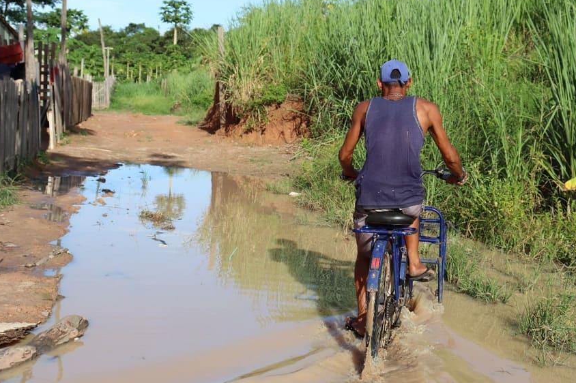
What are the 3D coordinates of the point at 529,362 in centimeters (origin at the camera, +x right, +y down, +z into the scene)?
(155, 110, 449)

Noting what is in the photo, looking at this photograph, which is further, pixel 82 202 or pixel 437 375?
pixel 82 202

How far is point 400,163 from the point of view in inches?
167

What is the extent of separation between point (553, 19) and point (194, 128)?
49.7ft

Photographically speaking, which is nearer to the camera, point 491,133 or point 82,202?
point 491,133

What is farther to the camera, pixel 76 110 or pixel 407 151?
pixel 76 110

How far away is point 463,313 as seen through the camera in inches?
216

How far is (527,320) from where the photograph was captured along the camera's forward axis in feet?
16.4

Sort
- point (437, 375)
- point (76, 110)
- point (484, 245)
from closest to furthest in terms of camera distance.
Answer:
point (437, 375)
point (484, 245)
point (76, 110)

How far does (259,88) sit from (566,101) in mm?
10386

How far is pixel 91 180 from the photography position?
1197 centimetres

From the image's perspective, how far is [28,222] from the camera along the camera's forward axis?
7850 millimetres

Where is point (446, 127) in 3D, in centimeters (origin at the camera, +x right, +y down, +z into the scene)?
(196, -80, 860)

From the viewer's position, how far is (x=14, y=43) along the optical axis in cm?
1657

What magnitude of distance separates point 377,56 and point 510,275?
547 cm

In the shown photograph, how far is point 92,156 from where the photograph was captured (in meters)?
15.1

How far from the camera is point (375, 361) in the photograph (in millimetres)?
4091

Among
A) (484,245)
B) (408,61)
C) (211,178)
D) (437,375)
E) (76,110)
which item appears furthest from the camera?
(76,110)

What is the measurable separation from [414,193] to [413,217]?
304mm

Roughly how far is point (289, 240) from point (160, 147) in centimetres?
1011

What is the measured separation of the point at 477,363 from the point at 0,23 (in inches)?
661

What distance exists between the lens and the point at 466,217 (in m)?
7.78

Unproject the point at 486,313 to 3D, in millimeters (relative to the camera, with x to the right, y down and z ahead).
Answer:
(1553, 960, 5475)
